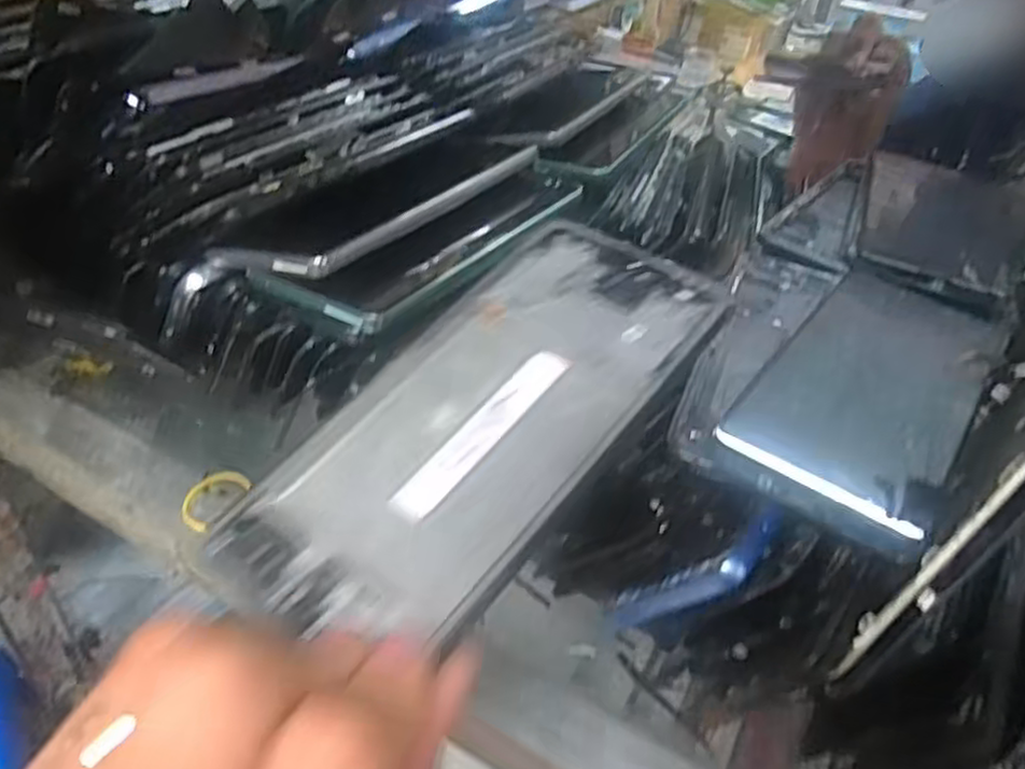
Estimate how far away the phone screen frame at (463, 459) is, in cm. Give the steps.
Endpoints: (289, 623), (676, 266)
True span ≈ 15.1 cm
Apparent span = √((676 - 289)² + (623 - 266)²) = 527 px
Focal length ≈ 770 px
Depth = focal length · true span / apparent span = 770 · 15.1 / 527 = 22.1 cm
